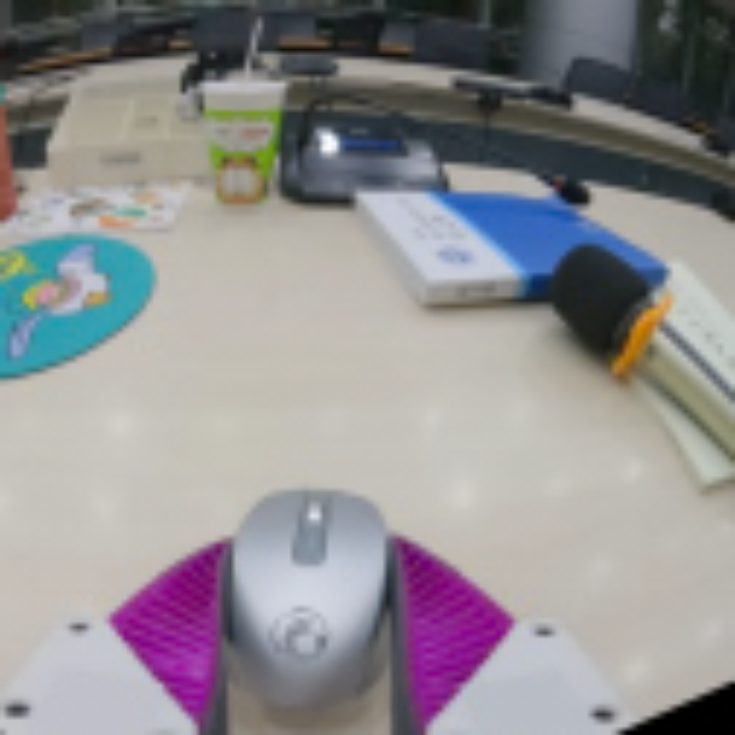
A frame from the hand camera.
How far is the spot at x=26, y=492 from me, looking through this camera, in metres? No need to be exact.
It's 0.22 m away.

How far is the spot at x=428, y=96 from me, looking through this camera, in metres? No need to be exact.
It's 1.55 m away.

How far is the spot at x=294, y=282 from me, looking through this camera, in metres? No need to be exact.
It's 0.41 m away.

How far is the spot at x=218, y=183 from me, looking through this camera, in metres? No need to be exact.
It's 0.49 m away.

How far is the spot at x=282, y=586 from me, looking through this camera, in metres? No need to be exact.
It's 0.14 m away.

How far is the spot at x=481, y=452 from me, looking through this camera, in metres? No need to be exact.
It's 0.29 m away.

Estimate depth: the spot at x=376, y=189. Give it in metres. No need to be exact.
Close to 0.56 m.

